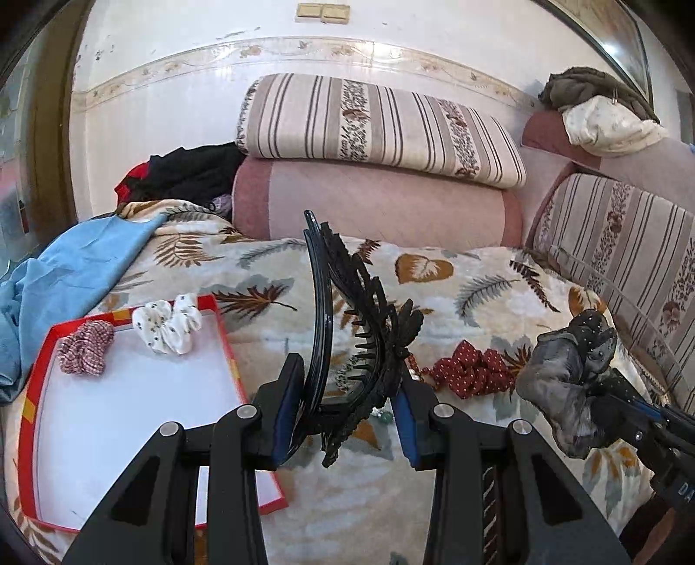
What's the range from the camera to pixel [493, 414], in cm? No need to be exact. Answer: 23 cm.
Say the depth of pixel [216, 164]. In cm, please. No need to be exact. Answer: 63 cm.
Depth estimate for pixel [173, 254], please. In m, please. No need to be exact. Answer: 0.44 m.
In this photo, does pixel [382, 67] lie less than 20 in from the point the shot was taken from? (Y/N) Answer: N.
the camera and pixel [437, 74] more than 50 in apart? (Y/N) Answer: N.
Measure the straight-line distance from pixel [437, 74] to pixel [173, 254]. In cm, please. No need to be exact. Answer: 96 cm.
